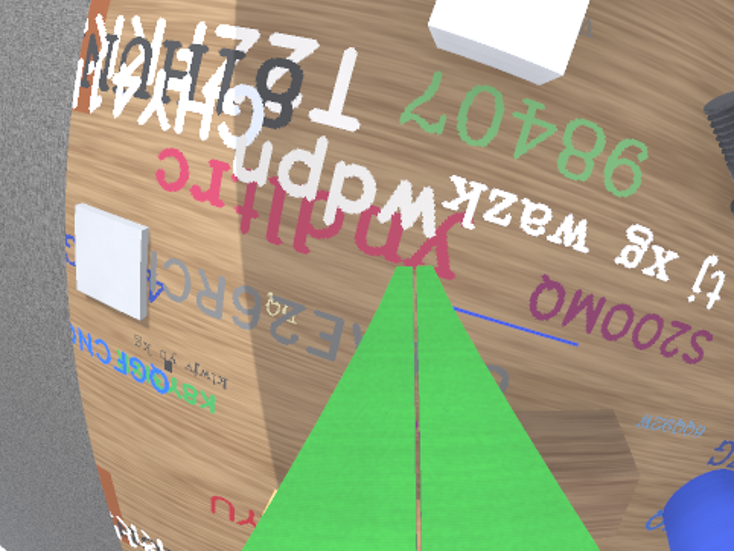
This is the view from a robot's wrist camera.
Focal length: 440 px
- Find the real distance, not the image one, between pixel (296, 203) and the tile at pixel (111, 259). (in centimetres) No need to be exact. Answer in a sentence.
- Between pixel (296, 203) and the tile at pixel (111, 259), the distance is 10 centimeters.
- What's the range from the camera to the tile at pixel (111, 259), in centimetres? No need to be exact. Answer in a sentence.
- The tile at pixel (111, 259) lies at roughly 18 centimeters from the camera.
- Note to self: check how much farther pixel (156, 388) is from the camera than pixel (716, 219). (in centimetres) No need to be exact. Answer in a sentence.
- From the camera, pixel (156, 388) is more distant than pixel (716, 219) by 9 centimeters.
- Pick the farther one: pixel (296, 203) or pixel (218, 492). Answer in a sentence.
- Out of pixel (296, 203) and pixel (218, 492), the one further from the camera is pixel (218, 492).
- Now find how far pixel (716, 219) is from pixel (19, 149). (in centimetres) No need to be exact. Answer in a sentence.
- The distance of pixel (19, 149) from pixel (716, 219) is about 160 centimeters.
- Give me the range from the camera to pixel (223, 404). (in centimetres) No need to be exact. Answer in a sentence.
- The range from the camera to pixel (223, 404) is 20 centimeters.
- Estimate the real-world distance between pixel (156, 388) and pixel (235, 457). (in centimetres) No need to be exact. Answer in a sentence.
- The distance separating pixel (156, 388) and pixel (235, 457) is roughly 5 centimeters.
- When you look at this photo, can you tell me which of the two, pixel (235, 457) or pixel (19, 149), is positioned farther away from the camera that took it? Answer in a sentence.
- Depth comparison of pixel (235, 457) and pixel (19, 149): the farther is pixel (19, 149).
